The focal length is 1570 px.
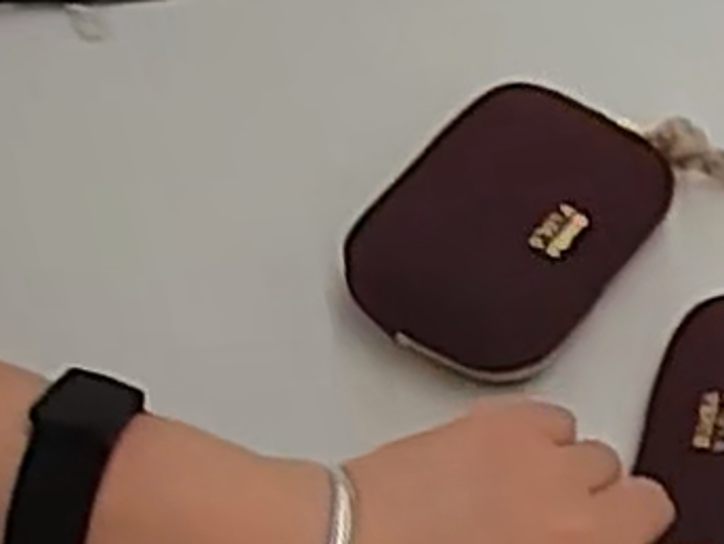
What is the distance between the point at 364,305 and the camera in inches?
21.15

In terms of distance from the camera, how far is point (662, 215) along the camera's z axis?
0.57 metres

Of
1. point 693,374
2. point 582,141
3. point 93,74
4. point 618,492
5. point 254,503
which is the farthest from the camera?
point 93,74

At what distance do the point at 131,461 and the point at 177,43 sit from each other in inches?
11.38

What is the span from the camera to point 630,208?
56.0 cm

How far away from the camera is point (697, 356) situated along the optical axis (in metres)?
0.52

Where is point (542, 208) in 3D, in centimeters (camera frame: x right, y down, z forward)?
(6.2, -2.2, 54.6)

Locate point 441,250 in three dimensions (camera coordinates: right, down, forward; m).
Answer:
(0.027, -0.007, 0.538)

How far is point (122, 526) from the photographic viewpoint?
395 millimetres

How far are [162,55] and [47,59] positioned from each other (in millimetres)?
50

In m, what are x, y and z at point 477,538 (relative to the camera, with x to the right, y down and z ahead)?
(0.030, 0.069, 0.402)

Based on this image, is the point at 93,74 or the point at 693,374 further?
the point at 93,74

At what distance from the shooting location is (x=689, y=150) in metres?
0.58

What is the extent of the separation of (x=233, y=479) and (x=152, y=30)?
299 millimetres

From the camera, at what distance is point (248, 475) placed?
39.9 cm

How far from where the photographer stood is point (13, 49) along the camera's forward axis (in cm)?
66.1

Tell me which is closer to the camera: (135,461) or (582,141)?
(135,461)

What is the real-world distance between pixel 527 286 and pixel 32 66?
0.798 ft

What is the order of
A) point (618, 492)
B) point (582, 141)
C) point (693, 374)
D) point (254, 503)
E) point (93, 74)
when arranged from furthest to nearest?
1. point (93, 74)
2. point (582, 141)
3. point (693, 374)
4. point (618, 492)
5. point (254, 503)

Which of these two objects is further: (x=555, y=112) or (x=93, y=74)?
(x=93, y=74)

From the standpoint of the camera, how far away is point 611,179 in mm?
560

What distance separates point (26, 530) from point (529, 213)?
22.3 centimetres
